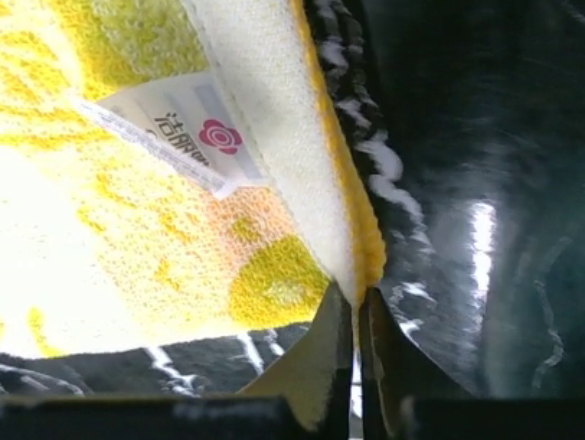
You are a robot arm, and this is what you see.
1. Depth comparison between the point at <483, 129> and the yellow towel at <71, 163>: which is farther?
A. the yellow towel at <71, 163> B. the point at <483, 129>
A. the yellow towel at <71, 163>
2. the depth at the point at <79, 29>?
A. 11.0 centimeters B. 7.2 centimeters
A. 11.0 centimeters
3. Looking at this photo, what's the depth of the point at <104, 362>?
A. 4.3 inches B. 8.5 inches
B. 8.5 inches
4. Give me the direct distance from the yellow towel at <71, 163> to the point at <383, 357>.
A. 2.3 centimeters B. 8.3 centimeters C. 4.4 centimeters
B. 8.3 centimeters
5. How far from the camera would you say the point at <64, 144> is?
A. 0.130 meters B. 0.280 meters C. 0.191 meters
A. 0.130 meters
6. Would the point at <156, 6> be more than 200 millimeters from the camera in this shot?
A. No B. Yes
A. No
